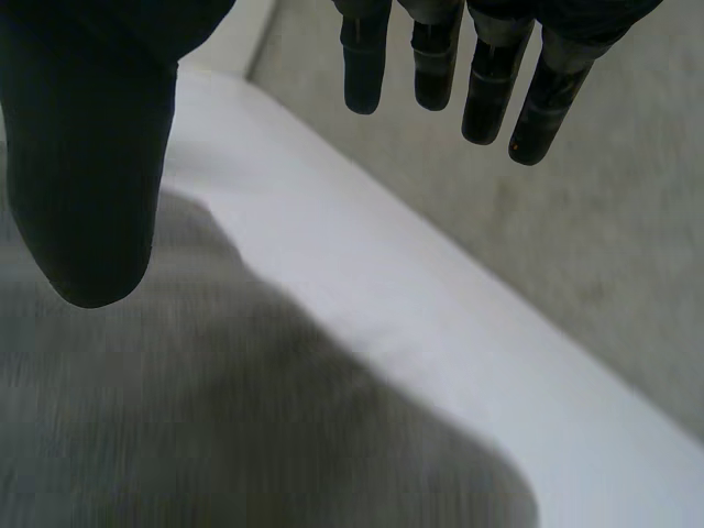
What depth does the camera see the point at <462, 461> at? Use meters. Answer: 0.330 m
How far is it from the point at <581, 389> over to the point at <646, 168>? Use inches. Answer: 11.4 in
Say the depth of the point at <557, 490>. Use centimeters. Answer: 35.3 cm
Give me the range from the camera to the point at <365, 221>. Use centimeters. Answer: 59.8 cm
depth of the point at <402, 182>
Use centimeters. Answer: 74.3 cm
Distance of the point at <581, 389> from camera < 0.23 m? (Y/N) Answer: N
